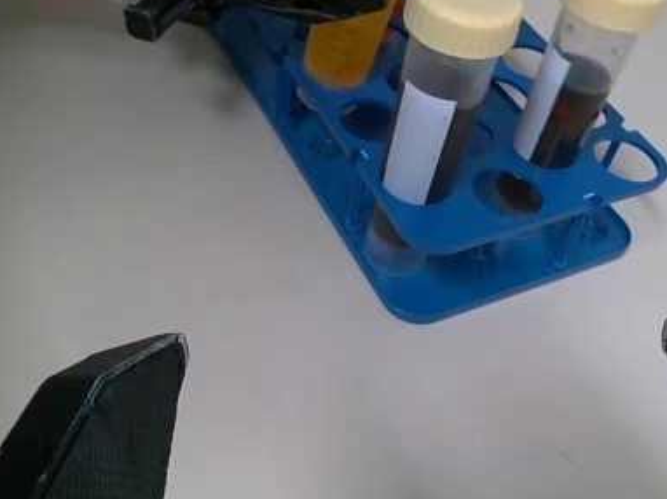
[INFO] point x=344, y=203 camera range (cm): 30.5
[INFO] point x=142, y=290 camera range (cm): 26.6
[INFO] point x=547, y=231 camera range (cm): 30.9
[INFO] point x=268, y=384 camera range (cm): 24.4
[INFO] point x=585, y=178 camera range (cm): 27.4
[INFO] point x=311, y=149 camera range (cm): 32.4
